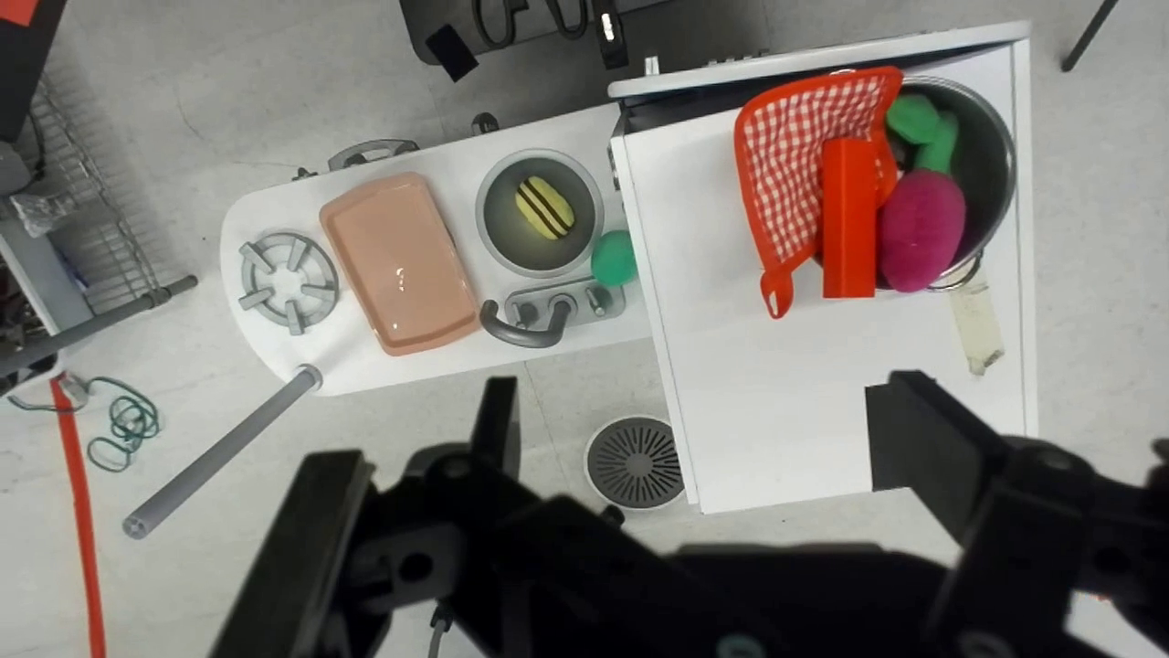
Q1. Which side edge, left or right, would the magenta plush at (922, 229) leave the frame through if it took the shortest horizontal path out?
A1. right

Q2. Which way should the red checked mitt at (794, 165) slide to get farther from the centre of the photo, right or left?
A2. right

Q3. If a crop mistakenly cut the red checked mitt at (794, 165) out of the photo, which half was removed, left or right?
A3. right

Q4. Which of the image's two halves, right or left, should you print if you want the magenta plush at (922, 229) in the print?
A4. right

